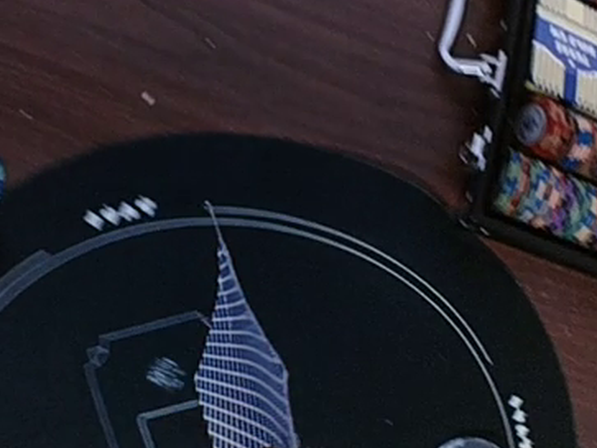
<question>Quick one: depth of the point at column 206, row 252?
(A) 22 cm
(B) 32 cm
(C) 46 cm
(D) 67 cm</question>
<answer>B</answer>
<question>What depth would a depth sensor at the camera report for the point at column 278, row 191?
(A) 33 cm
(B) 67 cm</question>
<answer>A</answer>
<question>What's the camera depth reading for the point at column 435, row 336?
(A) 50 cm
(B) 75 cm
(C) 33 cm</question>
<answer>C</answer>
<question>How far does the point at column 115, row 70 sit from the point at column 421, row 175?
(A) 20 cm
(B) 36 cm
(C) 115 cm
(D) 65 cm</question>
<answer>A</answer>
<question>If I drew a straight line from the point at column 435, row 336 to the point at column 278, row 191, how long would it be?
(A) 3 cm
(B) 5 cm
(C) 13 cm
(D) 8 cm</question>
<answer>C</answer>
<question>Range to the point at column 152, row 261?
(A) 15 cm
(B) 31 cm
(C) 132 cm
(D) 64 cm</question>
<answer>B</answer>
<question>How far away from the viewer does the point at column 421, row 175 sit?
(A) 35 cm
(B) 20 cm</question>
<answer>A</answer>
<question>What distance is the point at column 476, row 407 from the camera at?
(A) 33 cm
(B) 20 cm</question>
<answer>A</answer>
